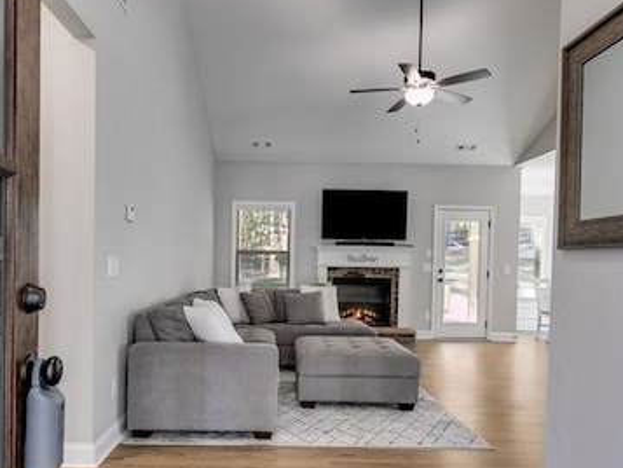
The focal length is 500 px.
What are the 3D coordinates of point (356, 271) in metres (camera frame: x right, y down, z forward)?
(0.67, 0.59, 7.68)

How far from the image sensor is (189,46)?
5385 mm

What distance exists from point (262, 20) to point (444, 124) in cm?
296

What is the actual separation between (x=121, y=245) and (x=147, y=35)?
165 cm

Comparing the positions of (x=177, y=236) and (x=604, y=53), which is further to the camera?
(x=177, y=236)

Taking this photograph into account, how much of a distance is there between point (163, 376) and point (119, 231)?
95cm

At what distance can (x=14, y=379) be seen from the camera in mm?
924

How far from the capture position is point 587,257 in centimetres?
183

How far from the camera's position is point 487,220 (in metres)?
7.99

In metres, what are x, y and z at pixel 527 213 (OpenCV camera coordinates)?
(4.13, -0.35, 10.05)

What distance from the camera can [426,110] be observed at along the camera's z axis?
679cm

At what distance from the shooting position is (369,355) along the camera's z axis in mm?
3920

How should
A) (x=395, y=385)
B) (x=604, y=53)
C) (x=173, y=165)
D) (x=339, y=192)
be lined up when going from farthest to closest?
(x=339, y=192)
(x=173, y=165)
(x=395, y=385)
(x=604, y=53)

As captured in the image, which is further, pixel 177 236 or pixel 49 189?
pixel 177 236

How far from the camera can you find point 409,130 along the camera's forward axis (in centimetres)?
711

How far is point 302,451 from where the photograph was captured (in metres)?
2.95

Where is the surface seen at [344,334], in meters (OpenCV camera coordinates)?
(0.34, 1.09, 5.36)

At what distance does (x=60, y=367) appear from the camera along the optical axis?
0.93m

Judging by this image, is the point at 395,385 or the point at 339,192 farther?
the point at 339,192

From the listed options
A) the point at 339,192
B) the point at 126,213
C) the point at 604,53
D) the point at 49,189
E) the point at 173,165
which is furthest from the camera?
the point at 339,192

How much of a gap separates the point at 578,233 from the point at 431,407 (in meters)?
2.55

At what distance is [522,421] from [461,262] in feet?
14.5

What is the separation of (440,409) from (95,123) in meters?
3.20
